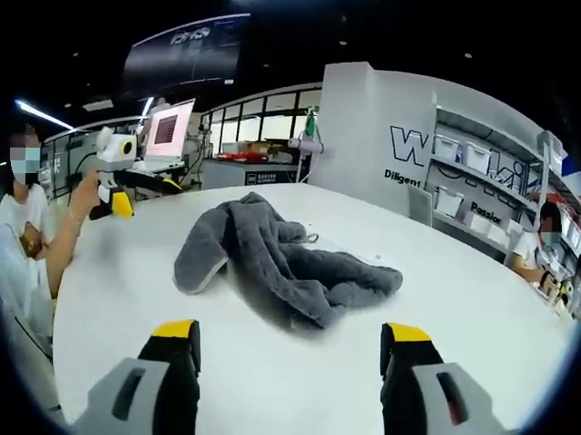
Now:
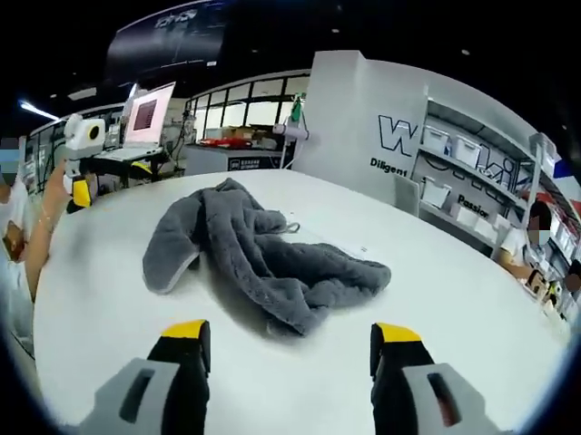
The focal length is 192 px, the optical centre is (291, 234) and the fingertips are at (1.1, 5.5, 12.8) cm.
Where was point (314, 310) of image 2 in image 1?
[333, 307]
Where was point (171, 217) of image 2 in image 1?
[202, 225]
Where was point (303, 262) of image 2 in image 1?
[323, 267]
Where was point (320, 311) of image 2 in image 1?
[339, 309]
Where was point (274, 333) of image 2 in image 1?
[297, 328]
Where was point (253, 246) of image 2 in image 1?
[278, 253]
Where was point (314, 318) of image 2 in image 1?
[334, 313]
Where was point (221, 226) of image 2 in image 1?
[251, 233]
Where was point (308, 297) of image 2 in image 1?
[328, 297]
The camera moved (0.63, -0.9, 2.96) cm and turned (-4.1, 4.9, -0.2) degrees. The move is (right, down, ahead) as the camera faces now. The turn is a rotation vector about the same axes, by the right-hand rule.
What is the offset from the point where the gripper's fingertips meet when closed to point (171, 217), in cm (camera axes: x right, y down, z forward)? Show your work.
Match in image 1: (202, 225)
Lens distortion: too large to triangulate
Depth by eye ≈ 21.4 cm
Right of the camera ≈ -15.7 cm
Down from the camera ≈ -2.3 cm
Offset = (right, down, depth) - fingertips = (-15.7, -2.3, 21.4) - (1.1, 5.5, 12.8) = (-16.8, -7.8, 8.6) cm
Would the fingertips close on that exact spot? no
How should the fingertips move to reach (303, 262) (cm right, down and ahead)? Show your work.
Match in image 1: (323, 267)
Lens distortion: too large to triangulate
Depth by eye ≈ 24.8 cm
Right of the camera = (x - centre x) * depth / focal length = (303 - 291) * 24.8 / 192 = 1.6 cm
Down from the camera = (y - centre y) * depth / focal length = (262 - 234) * 24.8 / 192 = 3.6 cm
Offset = (right, down, depth) - fingertips = (1.6, 3.6, 24.8) - (1.1, 5.5, 12.8) = (0.5, -1.9, 12.0) cm
Would the fingertips close on that exact spot? no
